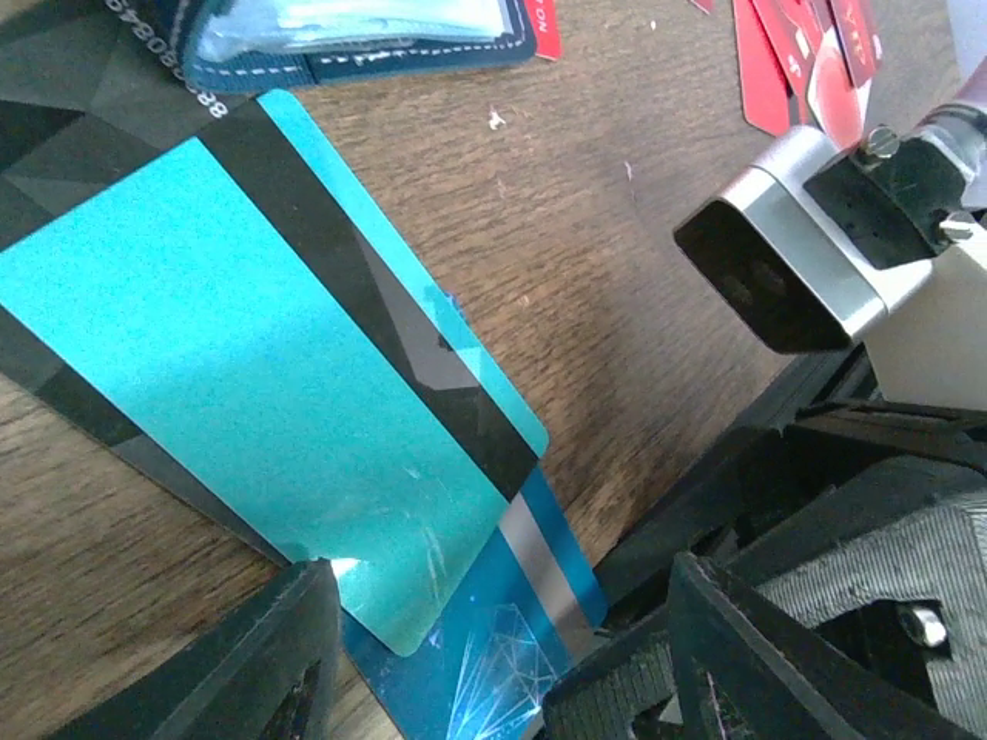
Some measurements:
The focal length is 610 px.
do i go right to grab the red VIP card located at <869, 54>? Yes
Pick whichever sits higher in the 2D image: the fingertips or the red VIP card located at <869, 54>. The red VIP card located at <869, 54>
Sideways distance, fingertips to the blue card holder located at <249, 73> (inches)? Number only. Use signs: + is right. -1.6
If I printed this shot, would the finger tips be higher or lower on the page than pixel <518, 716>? Higher
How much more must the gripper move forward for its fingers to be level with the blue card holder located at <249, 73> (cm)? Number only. 3.5
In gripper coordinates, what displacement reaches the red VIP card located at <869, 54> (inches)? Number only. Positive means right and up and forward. (7.4, 3.6, 10.7)
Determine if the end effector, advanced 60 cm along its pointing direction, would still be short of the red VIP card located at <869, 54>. No
